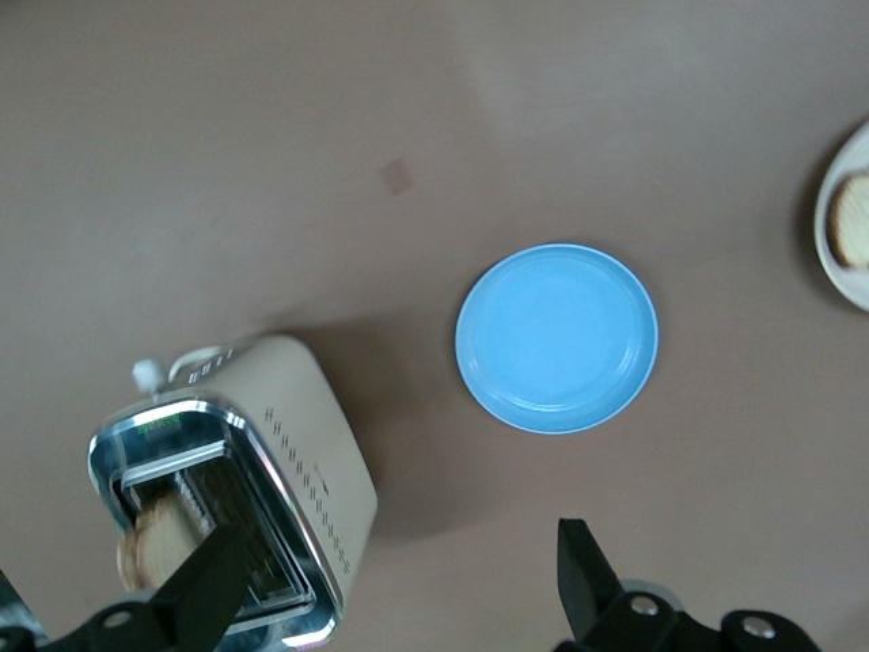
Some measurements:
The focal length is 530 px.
The real-world width of the blue plate is close to 0.201 meters.
Measured from the camera, the toaster is 0.401 meters away.
By my estimate, the blue plate is 0.538 meters from the camera.
